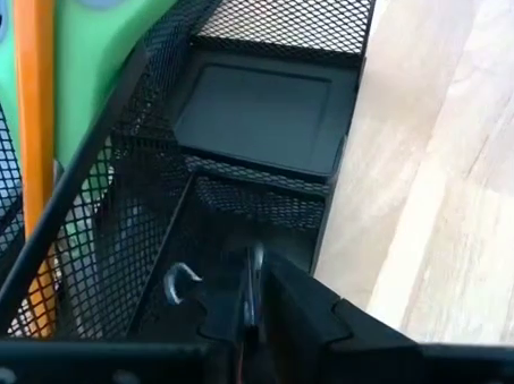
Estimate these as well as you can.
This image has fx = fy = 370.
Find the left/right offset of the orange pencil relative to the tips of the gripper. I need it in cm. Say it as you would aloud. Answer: Left five centimetres
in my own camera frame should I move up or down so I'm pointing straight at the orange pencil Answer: Up
